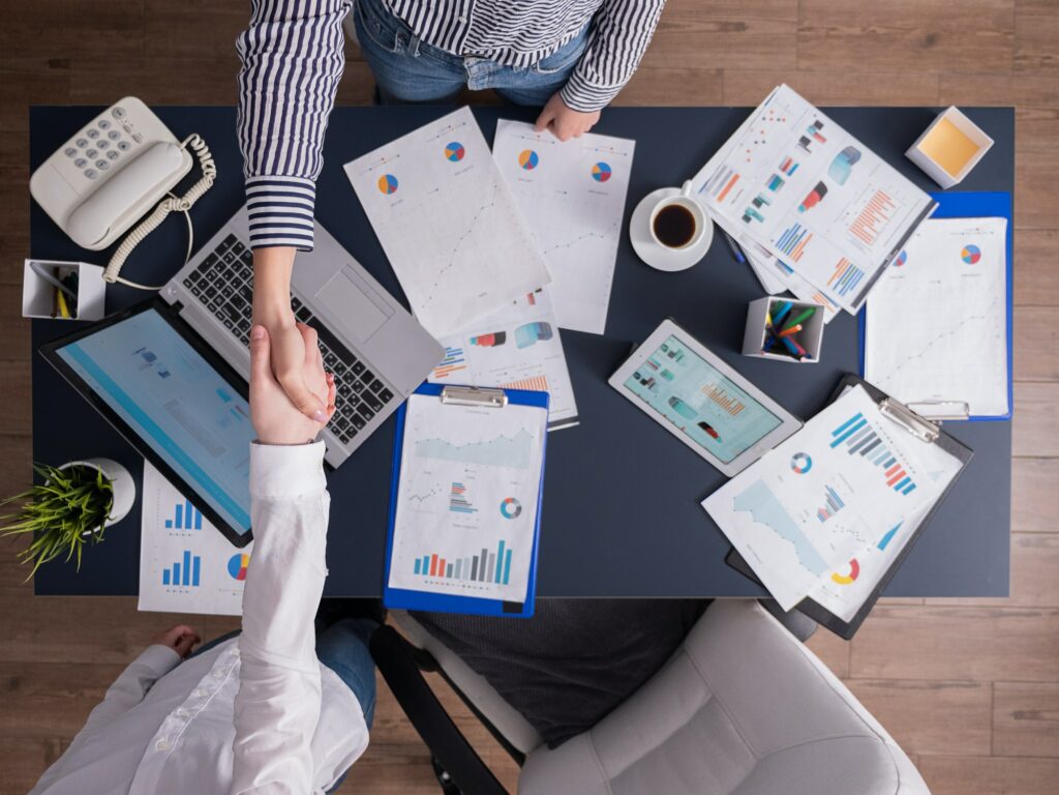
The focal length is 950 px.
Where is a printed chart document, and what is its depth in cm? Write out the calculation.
Location: (812, 196)
Opposite edges: (728, 141), (895, 254)
Size in pixels = sqrt((895 - 728)^2 + (254 - 141)^2) = 202 px
True size: about 28.9 cm
Depth = focal length * true size / size in pixels = 950 * 28.9 / 202 = 135.9 cm
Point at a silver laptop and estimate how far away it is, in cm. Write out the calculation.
Location: (325, 306)
Opposite edges: (191, 258), (418, 385)
Size in pixels = sqrt((418 - 191)^2 + (385 - 258)^2) = 260 px
True size: about 35.6 cm
Depth = focal length * true size / size in pixels = 950 * 35.6 / 260 = 130.1 cm
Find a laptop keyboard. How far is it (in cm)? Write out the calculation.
Location: (238, 313)
Opposite edges: (203, 260), (379, 412)
Size in pixels = sqrt((379 - 203)^2 + (412 - 260)^2) = 233 px
True size: about 31.8 cm
Depth = focal length * true size / size in pixels = 950 * 31.8 / 233 = 129.7 cm
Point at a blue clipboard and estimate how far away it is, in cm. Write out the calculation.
Location: (395, 488)
Opposite edges: (452, 611), (482, 388)
Size in pixels = sqrt((482 - 452)^2 + (611 - 388)^2) = 225 px
True size: about 31.4 cm
Depth = focal length * true size / size in pixels = 950 * 31.4 / 225 = 132.6 cm
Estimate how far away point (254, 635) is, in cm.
114.8
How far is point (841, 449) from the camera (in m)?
1.355
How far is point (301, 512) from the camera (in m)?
1.137
